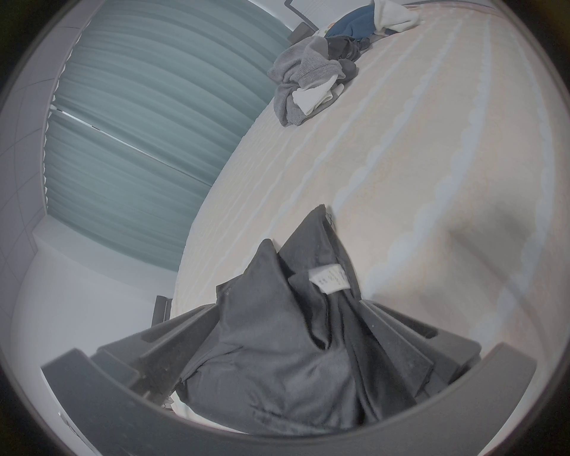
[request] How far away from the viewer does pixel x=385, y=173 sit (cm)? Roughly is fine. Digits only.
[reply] 12
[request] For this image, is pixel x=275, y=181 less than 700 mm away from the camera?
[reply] yep
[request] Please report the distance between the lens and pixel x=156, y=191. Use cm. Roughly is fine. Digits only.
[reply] 134
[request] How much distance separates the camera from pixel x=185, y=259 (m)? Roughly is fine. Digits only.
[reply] 0.86
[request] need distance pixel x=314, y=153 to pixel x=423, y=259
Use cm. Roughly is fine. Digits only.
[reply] 20
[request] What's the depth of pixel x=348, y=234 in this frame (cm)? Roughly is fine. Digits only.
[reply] 13
